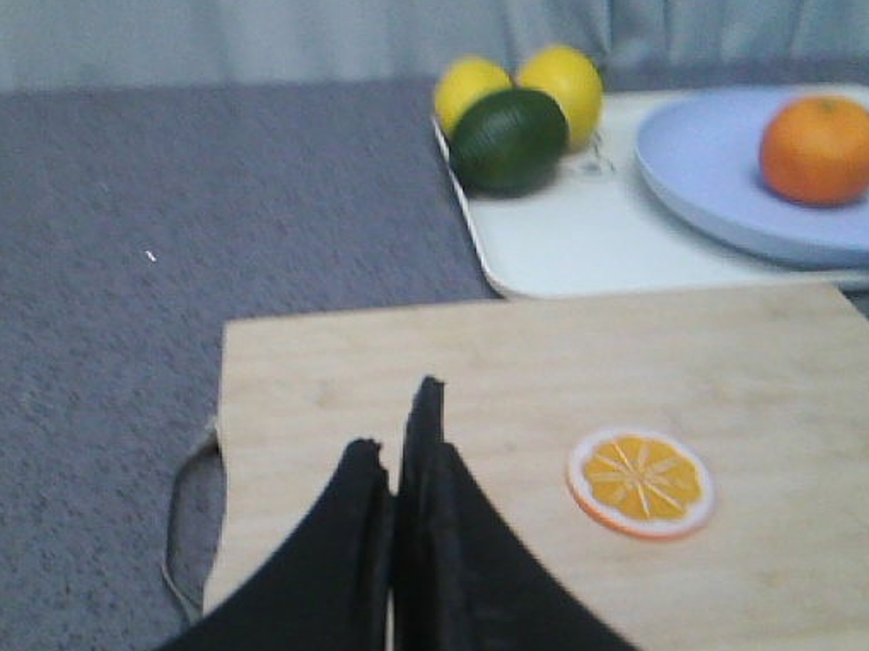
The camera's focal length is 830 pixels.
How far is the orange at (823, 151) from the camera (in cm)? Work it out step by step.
Real size ≈ 6.9 cm
Edges: (823, 96), (823, 205)
Size in pixels = 205 - 96 = 109 px
Distance = focal length × real size / size in pixels = 830 × 6.9 / 109 = 52.5 cm
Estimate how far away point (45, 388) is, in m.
0.411
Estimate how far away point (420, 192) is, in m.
0.584
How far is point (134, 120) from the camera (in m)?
0.683
